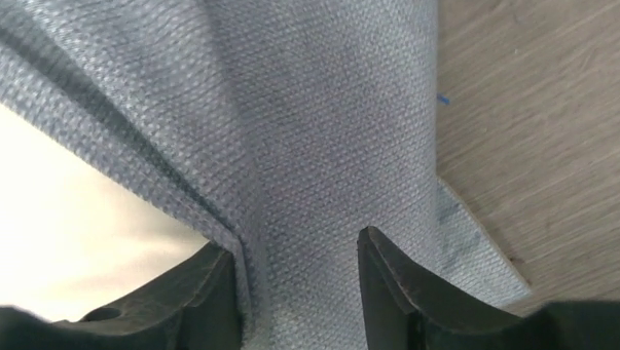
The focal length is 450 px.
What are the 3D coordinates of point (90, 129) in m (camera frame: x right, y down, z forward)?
(-0.062, -0.013, 0.127)

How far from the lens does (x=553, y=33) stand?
230mm

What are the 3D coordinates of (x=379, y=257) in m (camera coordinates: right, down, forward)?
(0.018, 0.021, 0.114)

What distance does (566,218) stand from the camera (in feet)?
0.819

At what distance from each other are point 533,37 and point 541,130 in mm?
50

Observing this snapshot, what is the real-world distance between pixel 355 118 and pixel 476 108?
90 mm

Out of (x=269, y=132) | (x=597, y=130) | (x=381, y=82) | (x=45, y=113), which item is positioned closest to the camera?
(x=45, y=113)

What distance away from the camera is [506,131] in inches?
9.73

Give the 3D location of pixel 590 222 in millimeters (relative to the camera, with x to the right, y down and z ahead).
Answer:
(158, 27, 247)

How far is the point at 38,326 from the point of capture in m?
0.040

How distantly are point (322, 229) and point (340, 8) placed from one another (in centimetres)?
9.7

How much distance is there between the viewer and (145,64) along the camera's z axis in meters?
0.138

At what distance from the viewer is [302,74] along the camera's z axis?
0.606 ft

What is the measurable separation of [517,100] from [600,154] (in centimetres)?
5.3

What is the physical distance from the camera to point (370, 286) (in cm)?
12.6

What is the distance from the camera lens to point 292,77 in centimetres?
18.2

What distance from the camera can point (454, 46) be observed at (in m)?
0.244

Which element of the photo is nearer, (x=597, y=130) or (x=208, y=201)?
(x=208, y=201)

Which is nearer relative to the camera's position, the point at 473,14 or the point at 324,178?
the point at 324,178

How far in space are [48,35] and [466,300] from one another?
0.425ft

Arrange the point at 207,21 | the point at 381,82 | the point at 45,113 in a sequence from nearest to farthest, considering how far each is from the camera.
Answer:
the point at 45,113 < the point at 207,21 < the point at 381,82

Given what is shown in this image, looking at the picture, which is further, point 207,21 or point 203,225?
point 207,21

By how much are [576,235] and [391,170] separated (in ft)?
0.418
